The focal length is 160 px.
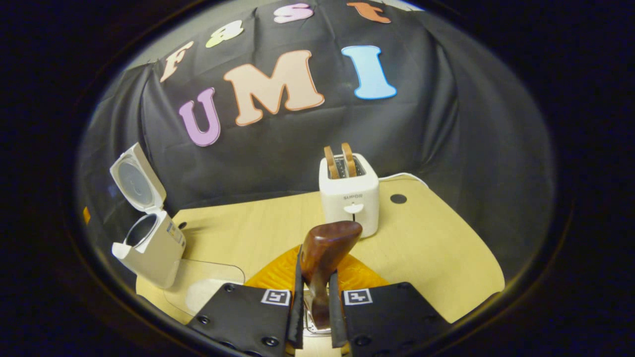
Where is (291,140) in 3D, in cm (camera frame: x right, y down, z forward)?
(-10.2, -18.7, 60.0)

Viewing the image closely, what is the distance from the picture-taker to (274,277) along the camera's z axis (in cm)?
8.4

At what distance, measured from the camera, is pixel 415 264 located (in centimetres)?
24.4

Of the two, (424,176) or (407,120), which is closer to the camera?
(407,120)

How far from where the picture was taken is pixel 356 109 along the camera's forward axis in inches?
20.69

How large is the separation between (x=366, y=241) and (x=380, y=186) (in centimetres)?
26.6

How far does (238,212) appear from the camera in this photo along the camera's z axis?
0.549m

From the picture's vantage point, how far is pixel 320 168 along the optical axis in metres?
0.412

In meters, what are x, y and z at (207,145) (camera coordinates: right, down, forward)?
(-0.506, -0.192, 0.584)

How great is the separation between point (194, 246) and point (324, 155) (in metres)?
0.638

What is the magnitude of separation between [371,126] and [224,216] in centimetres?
68.5

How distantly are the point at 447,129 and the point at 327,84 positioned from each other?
555mm

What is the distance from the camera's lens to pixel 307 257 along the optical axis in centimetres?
8.6

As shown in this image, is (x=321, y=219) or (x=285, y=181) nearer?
(x=321, y=219)

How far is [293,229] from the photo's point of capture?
42.5 centimetres

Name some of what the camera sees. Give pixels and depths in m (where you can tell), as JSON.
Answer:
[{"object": "toaster", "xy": [349, 196], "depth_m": 0.289}, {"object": "metal holder", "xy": [310, 327]}, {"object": "wooden spoon", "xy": [325, 253], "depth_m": 0.079}, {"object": "cooker", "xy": [151, 248]}, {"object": "clear container", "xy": [206, 287]}]

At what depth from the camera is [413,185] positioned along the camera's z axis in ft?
1.641

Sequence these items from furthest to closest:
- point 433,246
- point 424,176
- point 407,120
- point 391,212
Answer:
point 424,176, point 407,120, point 391,212, point 433,246
